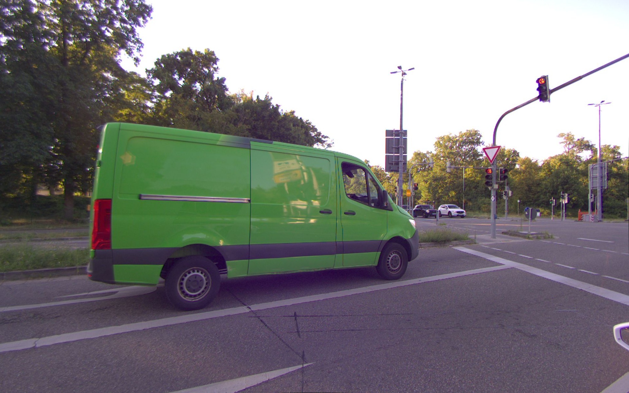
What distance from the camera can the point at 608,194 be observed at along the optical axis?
61.8 m

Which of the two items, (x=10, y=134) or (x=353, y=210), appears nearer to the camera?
(x=353, y=210)

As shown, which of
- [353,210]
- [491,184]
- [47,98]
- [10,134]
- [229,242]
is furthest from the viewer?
[491,184]

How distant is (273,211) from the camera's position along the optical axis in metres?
4.85

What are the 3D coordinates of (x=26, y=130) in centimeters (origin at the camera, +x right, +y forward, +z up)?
(-1414, 1572, 319)

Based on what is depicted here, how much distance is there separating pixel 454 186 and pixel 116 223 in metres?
77.6

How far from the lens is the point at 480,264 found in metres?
7.63

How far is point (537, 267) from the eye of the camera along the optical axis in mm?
7286

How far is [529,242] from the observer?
12.2 metres

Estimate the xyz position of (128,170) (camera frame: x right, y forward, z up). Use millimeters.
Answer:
(-2306, 3943, 329)

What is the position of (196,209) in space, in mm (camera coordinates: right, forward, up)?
(-1602, 4275, -136)

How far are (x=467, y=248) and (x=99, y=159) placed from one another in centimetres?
982

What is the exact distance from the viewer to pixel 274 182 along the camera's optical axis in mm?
4921

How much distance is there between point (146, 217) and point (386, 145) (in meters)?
30.6

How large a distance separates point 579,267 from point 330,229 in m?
6.13

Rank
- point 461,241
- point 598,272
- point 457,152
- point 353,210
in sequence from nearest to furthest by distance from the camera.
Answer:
point 353,210, point 598,272, point 461,241, point 457,152

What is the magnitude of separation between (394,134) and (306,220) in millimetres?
29429

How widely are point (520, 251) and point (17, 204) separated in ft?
124

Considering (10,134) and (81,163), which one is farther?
(10,134)

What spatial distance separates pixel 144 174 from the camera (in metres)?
4.01

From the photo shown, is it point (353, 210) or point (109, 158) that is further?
point (353, 210)

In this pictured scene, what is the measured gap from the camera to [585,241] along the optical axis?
1250 centimetres

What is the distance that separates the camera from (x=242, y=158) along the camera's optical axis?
470 centimetres
